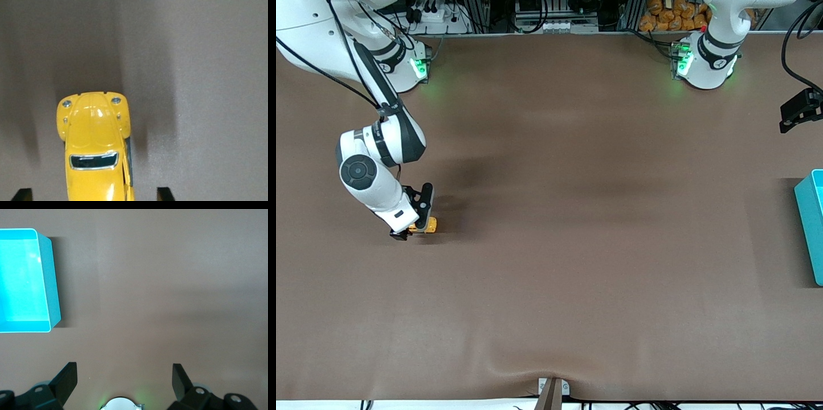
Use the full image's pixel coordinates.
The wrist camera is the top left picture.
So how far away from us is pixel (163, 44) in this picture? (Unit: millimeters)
~174 millimeters

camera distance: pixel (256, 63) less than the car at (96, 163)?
no

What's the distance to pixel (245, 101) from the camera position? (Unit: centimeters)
~18.5 centimeters

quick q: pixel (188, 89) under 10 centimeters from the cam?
no

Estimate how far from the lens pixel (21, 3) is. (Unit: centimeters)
~16.2 centimeters

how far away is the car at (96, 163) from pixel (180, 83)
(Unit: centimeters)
~7.7 centimeters

